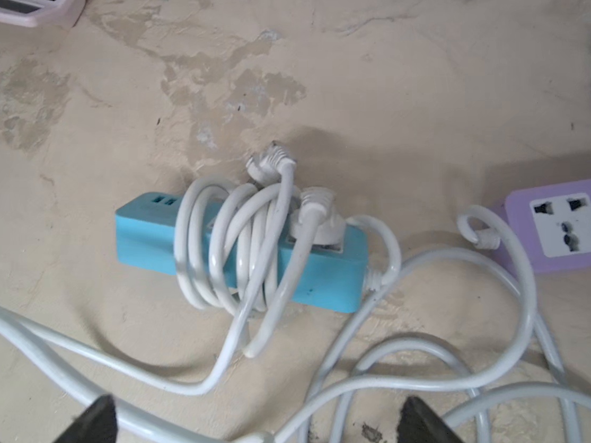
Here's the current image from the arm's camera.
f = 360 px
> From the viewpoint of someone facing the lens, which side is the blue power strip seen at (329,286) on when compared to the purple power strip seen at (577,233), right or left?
right
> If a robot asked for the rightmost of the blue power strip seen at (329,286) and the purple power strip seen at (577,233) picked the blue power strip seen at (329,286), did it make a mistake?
yes
